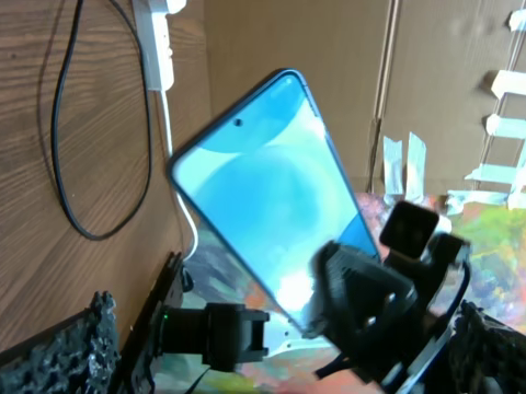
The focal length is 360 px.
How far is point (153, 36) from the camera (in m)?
0.467
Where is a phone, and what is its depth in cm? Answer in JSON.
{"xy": [258, 173], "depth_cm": 16.5}
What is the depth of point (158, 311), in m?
0.502
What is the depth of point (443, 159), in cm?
99.0
